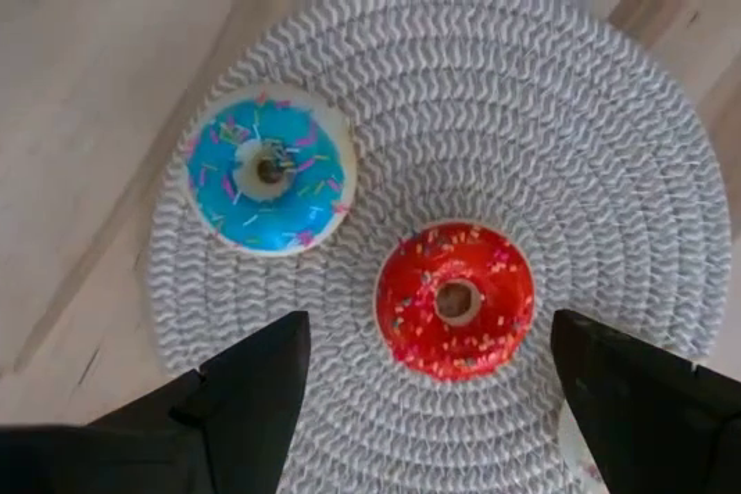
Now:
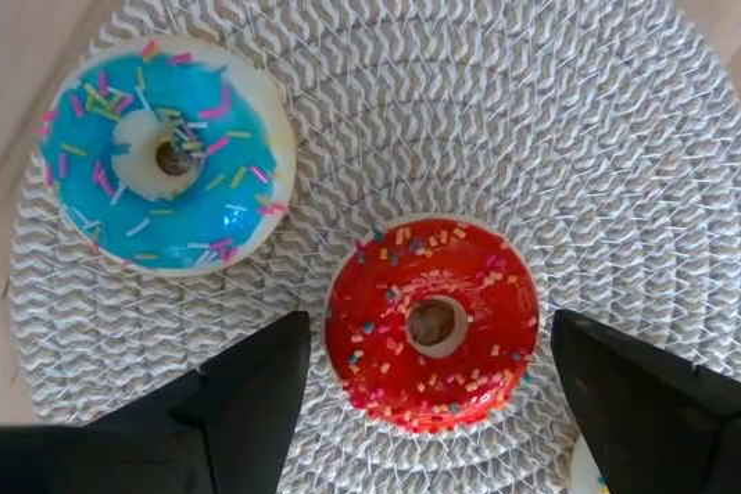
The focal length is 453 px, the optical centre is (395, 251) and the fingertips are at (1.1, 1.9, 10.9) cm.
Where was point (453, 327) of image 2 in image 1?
[470, 303]
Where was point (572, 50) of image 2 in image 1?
[569, 93]
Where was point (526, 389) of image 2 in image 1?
[525, 355]
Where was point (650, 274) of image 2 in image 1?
[628, 268]
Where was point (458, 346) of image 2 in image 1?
[473, 317]
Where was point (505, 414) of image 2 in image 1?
[509, 374]
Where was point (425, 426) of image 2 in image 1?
[447, 376]
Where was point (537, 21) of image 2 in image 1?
[542, 70]
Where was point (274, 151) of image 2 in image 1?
[343, 168]
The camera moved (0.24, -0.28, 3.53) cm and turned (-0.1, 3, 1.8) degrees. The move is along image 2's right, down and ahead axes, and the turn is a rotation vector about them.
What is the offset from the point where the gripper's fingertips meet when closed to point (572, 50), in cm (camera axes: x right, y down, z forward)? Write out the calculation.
Match in image 1: (569, 93)
Lens distortion: small
Corrected for the turn = (569, 93) rotated by (0.1, -3, -1.8) degrees = (537, 90)
Disparity in y = 90 - 50 = 40 px
Pixels from centre = 90 - 251 = -161 px
Depth = (focal length * move down - pixels from centre * move ahead) / disparity = (453 * (-0.28) - (-161) * 3.53) / 40 = (-126.84 - (-568.33)) / 40 = 441.49 / 40 = 11.0 cm
Right of the camera = (x - centre x) * depth / focal length = (572 - 395) * 11.0 / 453 = 4.3 cm
Down from the camera = (y - centre y) * depth / focal length = (50 - 251) * 11.0 / 453 = -4.9 cm
From the fingertips = (right, down, depth) - fingertips = (4.3, -4.9, 11.0) - (1.1, 1.9, 10.9) = (3.2, -6.8, 0.1) cm
Is that point where the fingertips would close? no
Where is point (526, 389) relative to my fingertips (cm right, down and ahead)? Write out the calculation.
Match in image 1: (525, 355)
Lens distortion: small
Corrected for the turn = (525, 355) rotated by (0.1, -3, -1.8) degrees = (503, 349)
Disparity in y = 349 - 389 = -40 px
Pixels from centre = 349 - 251 = 98 px
Depth = (focal length * move down - pixels from centre * move ahead) / disparity = (453 * (-0.28) - 98 * 3.53) / (-40) = (-126.84 - 345.94) / (-40) = -472.78 / (-40) = 11.8 cm
Right of the camera = (x - centre x) * depth / focal length = (526 - 395) * 11.8 / 453 = 3.4 cm
Down from the camera = (y - centre y) * depth / focal length = (389 - 251) * 11.8 / 453 = 3.6 cm
From the fingertips = (right, down, depth) - fingertips = (3.4, 3.6, 11.8) - (1.1, 1.9, 10.9) = (2.3, 1.7, 0.9) cm
Is that point where the fingertips would close? no
